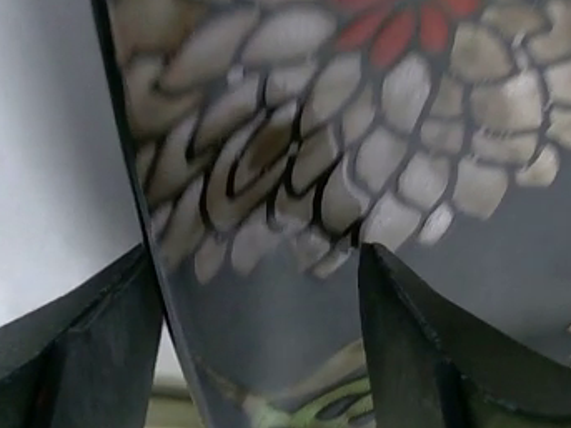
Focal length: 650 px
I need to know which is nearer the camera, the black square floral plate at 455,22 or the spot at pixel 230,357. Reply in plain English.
The black square floral plate at 455,22 and the spot at pixel 230,357 differ in depth, and the closer of them is the black square floral plate at 455,22.
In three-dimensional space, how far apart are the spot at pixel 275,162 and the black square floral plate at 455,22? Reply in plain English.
The actual distance between the spot at pixel 275,162 and the black square floral plate at 455,22 is close to 4.1cm.
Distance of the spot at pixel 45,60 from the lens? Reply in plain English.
The spot at pixel 45,60 has a depth from the camera of 10.9cm.
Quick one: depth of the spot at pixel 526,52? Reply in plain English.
The spot at pixel 526,52 lies at roughly 12.3cm from the camera.
